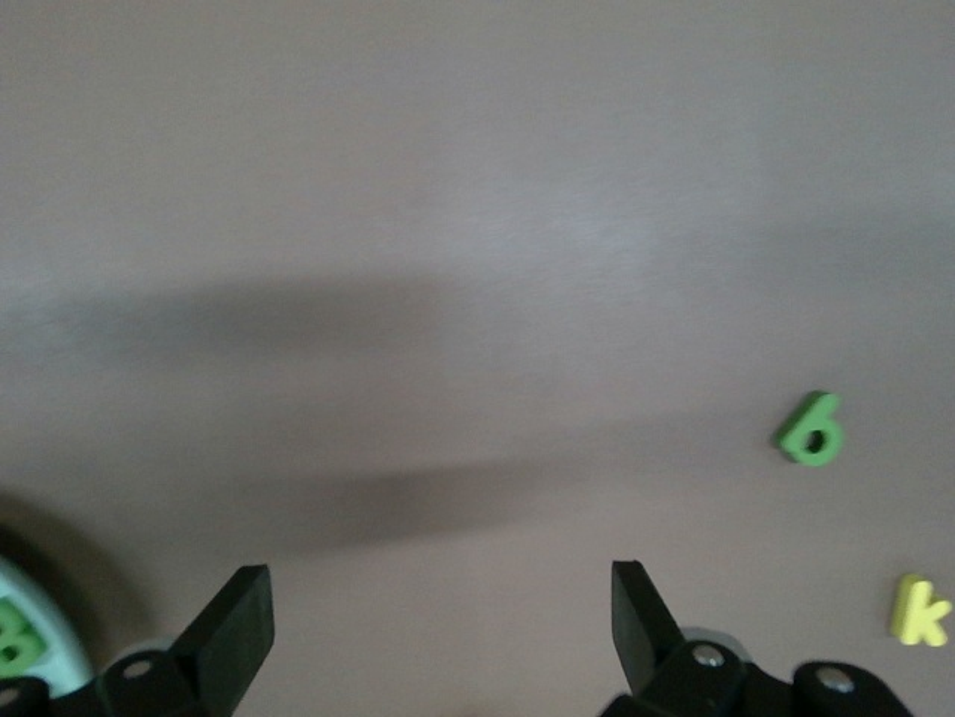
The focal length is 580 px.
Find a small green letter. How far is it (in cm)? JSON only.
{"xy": [811, 436], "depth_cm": 26.8}
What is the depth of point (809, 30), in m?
0.24
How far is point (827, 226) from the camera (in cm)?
25.5
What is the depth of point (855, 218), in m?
0.26
